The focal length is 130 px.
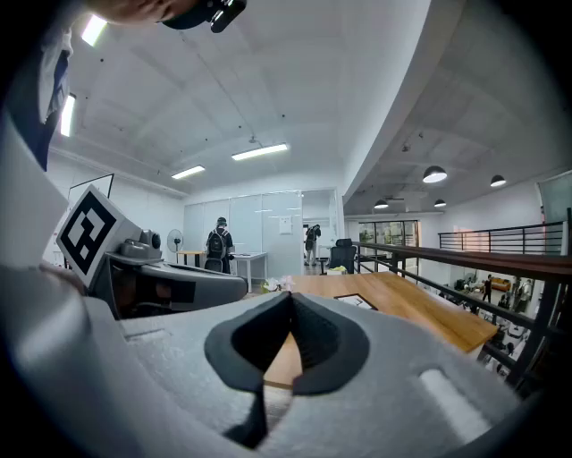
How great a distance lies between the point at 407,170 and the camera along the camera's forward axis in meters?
3.429

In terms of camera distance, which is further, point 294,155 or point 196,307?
point 294,155

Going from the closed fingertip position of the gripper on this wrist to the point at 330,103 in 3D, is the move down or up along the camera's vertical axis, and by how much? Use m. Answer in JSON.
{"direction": "up", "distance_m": 2.465}

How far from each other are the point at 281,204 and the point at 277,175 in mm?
867

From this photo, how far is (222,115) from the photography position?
2307 mm

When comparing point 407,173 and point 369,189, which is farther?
point 369,189

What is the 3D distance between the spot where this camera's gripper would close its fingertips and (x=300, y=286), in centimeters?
92.1

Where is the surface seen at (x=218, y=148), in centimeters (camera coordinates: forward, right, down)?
(333.0, -202.8, -219.0)

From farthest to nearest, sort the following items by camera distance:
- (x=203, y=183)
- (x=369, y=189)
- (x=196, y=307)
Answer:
(x=369, y=189) → (x=203, y=183) → (x=196, y=307)

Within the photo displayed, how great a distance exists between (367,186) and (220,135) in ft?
18.197

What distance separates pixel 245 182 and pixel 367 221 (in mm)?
5031

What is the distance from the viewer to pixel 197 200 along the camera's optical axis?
13.897ft

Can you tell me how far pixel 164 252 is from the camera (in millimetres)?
3518

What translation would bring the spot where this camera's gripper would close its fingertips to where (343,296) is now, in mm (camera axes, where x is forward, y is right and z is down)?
(587, 323, 361)

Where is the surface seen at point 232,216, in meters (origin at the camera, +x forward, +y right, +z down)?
(3.876, -1.687, -0.266)

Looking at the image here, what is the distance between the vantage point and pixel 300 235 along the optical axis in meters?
3.459

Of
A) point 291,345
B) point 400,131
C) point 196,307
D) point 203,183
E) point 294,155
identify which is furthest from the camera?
point 203,183

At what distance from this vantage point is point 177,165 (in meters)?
3.826

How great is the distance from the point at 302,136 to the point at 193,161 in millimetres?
3586

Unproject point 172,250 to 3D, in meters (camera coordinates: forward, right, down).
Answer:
(3.736, -3.962, 0.861)

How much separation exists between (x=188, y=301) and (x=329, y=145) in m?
4.047

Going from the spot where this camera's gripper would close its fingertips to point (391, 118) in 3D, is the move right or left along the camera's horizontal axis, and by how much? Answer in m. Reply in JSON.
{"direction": "right", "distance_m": 0.979}

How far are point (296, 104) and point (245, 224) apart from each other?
3.203 metres

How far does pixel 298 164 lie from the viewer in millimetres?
3653

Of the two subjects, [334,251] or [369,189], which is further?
[369,189]

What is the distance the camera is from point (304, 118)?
2527 millimetres

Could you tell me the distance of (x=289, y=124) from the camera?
2.718m
